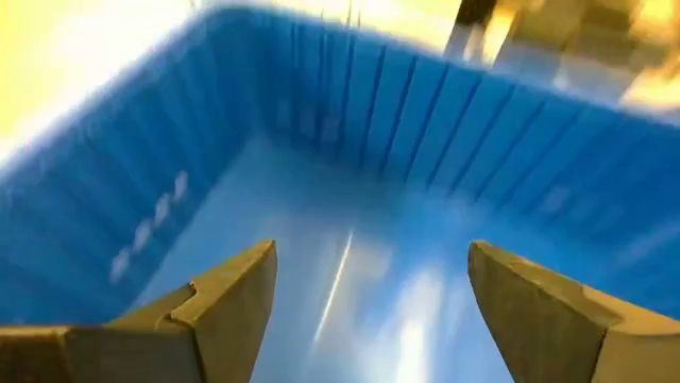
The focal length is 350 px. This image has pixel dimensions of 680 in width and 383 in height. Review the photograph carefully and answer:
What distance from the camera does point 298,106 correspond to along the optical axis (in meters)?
0.413

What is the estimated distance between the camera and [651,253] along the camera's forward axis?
36.6 centimetres

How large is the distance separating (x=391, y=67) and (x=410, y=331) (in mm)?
266

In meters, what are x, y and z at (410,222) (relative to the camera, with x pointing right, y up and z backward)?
(0.084, -0.035, -0.427)

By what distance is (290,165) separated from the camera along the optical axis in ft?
1.509

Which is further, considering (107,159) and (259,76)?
(259,76)

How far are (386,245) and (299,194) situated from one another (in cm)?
12.6

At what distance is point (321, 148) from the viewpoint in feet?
1.474

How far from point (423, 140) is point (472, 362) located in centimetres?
23.4

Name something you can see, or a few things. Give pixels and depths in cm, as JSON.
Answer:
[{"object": "bin", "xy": [351, 265], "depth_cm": 38.9}]

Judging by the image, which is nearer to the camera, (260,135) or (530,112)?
(530,112)

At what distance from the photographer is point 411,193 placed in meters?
0.451

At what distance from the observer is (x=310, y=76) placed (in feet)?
1.229

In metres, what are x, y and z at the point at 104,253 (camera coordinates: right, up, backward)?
(-0.202, -0.050, -0.289)

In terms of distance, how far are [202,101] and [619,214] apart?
0.457 m

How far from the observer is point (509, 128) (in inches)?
13.33

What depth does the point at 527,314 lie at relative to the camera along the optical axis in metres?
0.077
